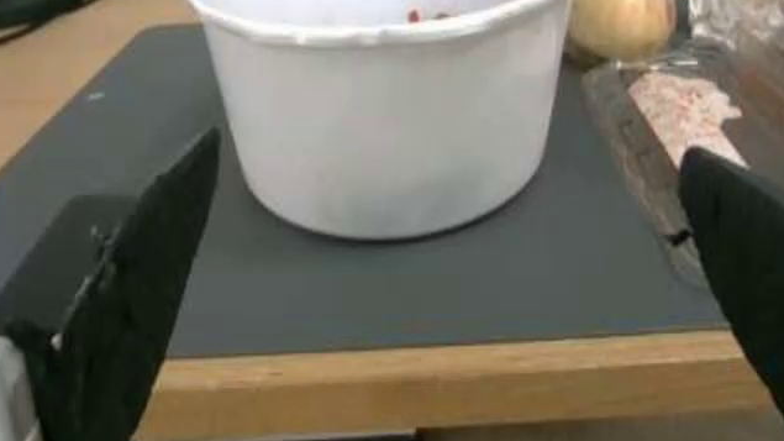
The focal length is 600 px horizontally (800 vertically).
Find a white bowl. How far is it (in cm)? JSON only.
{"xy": [383, 126], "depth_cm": 26.5}
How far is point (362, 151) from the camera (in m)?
0.272
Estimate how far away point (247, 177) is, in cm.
33.4
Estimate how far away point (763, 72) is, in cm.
38.8
